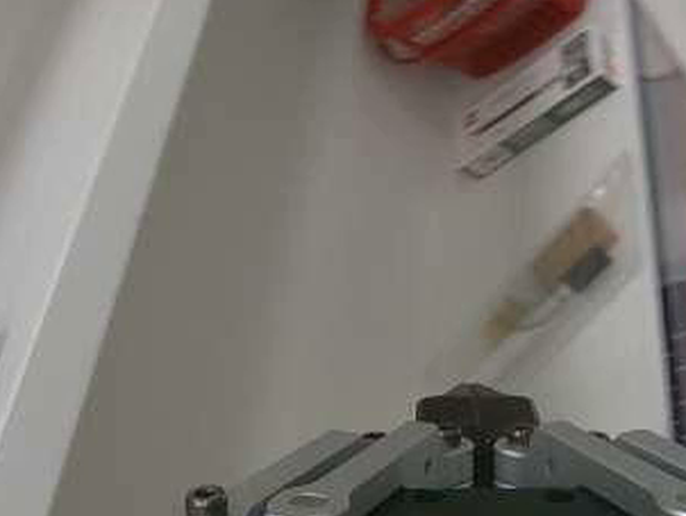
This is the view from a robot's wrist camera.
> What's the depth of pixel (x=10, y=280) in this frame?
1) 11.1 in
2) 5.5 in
1
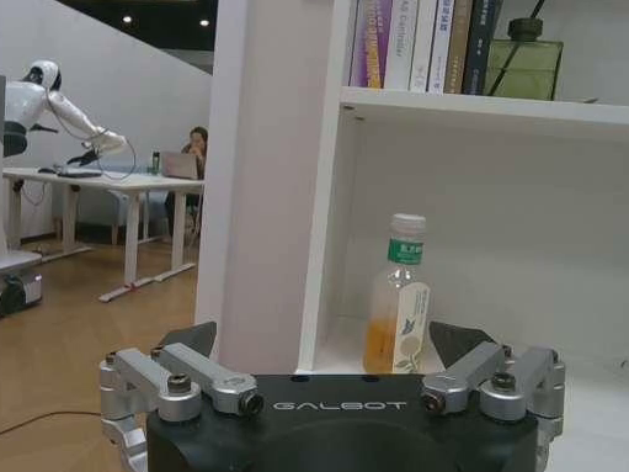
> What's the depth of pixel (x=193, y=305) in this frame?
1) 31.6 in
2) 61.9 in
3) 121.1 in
3
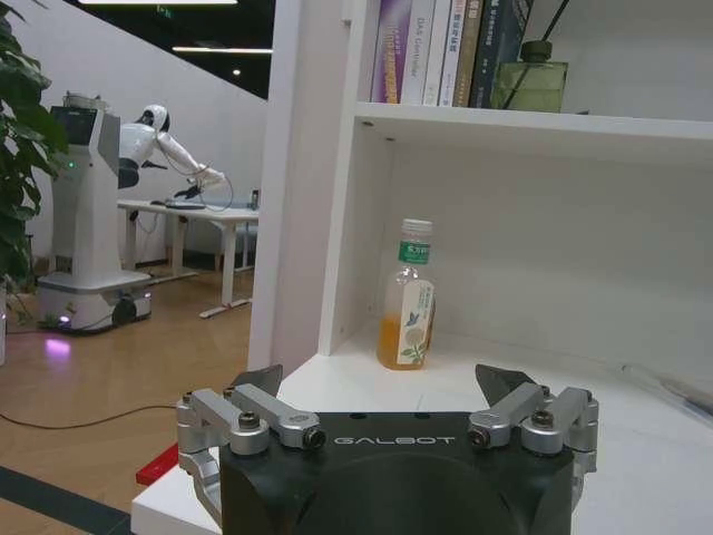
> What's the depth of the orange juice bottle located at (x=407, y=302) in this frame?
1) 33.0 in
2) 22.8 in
2
